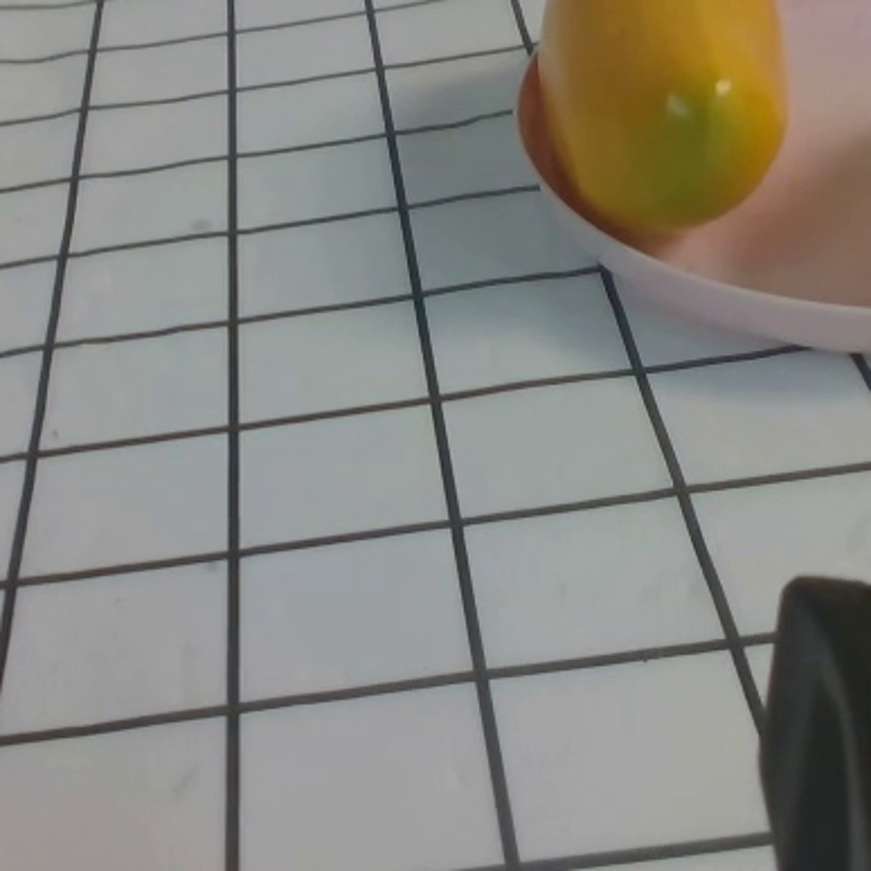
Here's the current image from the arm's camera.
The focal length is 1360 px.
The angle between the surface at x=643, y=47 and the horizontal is 29°.
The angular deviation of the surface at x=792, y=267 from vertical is 90°.
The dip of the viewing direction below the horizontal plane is 43°.
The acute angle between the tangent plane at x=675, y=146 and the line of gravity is 14°.
